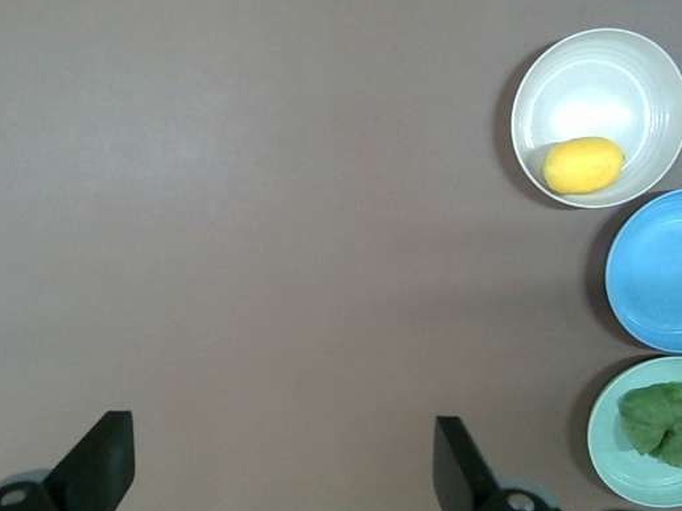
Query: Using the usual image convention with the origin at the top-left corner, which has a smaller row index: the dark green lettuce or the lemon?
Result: The lemon
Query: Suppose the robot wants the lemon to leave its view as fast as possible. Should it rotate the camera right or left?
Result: Left
